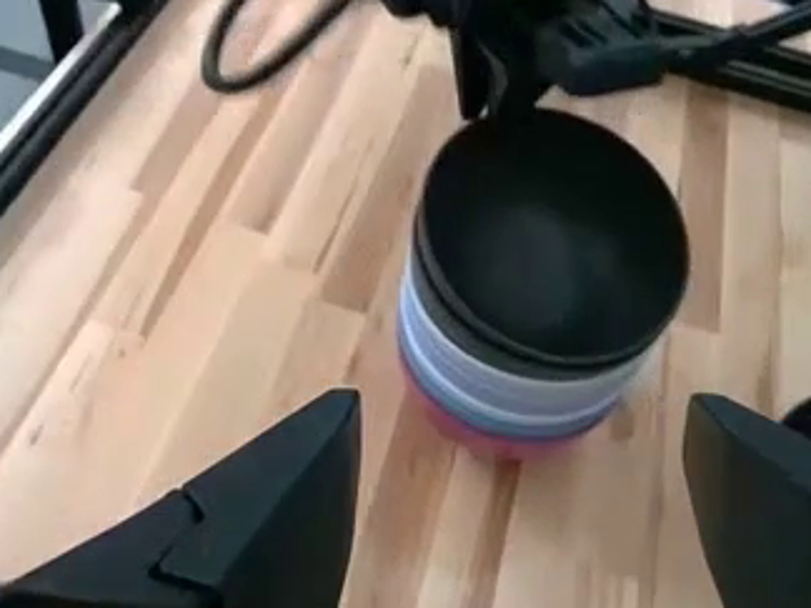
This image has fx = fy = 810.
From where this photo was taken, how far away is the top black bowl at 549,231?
The depth is 42.1 cm.
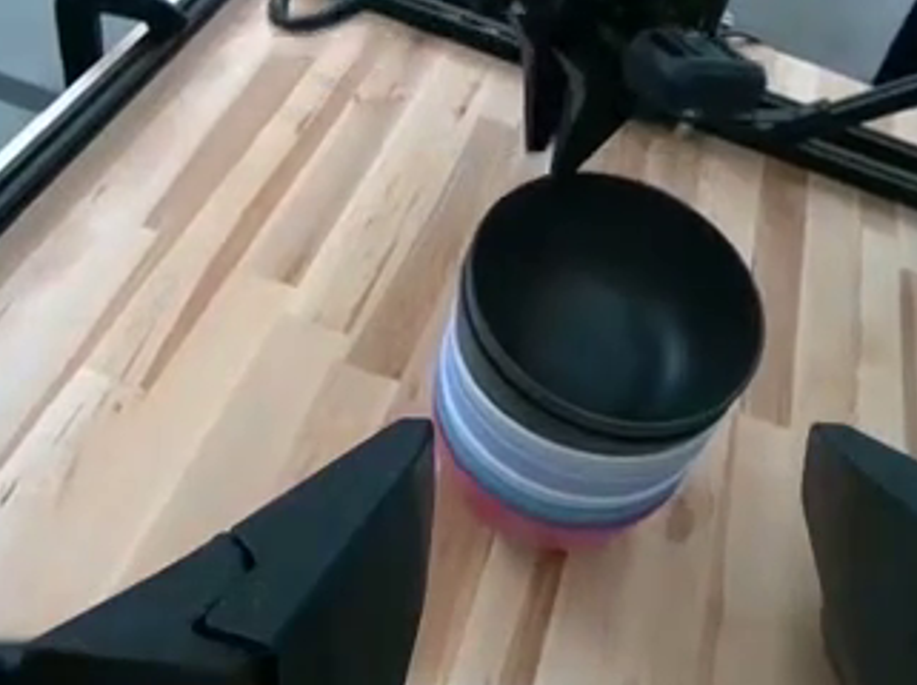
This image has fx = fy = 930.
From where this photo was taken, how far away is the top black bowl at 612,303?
The depth is 44.5 cm.
